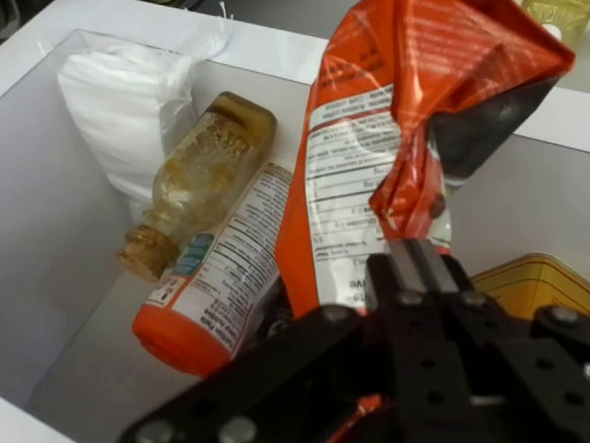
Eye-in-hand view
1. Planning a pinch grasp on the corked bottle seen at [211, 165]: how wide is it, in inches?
roughly 1.8in
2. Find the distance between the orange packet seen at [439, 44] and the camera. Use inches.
roughly 6.5in
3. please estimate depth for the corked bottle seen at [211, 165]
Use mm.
roughly 303mm
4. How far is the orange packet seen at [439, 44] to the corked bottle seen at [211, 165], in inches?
roughly 6.7in
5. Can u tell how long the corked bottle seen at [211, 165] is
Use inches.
roughly 4.9in
